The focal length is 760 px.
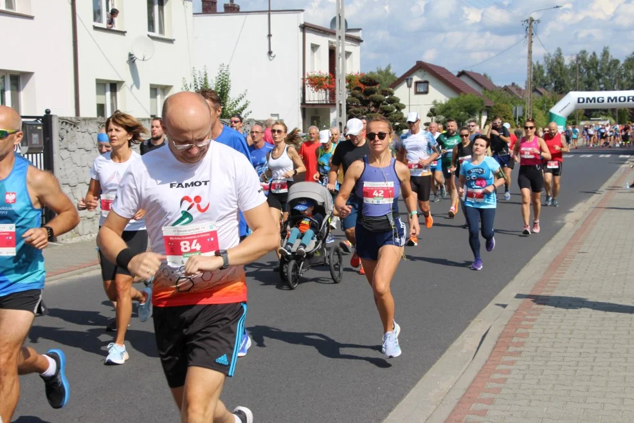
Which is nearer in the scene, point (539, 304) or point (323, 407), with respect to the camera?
point (323, 407)

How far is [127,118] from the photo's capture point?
6391 mm

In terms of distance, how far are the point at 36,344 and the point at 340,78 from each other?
1755 cm

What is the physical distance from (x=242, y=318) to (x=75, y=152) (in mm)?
10276

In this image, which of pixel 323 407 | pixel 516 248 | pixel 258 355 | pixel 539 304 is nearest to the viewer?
pixel 323 407

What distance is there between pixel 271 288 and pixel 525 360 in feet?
13.2

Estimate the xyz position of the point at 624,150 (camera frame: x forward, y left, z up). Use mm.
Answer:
(57281, -23246, 4625)

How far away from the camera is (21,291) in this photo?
4.23 meters

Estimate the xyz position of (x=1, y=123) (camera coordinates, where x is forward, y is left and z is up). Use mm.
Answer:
(4199, 1751, 489)

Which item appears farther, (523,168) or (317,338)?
(523,168)

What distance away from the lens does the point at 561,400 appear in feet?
16.2

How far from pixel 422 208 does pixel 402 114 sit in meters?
33.1

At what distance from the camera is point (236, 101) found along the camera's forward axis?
85.7ft

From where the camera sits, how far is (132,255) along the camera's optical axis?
3383 mm

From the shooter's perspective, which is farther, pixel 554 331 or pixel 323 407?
pixel 554 331

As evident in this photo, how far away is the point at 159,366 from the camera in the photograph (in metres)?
6.05

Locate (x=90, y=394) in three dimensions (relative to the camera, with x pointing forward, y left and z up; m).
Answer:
(5.36, 1.60, -1.30)

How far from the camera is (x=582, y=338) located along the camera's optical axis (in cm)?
650

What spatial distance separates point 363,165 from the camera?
6656 mm

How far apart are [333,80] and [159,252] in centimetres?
3355

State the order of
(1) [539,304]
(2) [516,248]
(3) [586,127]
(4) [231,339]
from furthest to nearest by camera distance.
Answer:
(3) [586,127] > (2) [516,248] > (1) [539,304] > (4) [231,339]

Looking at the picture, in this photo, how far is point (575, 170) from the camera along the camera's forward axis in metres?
33.1

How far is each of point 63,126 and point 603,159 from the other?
3749 cm
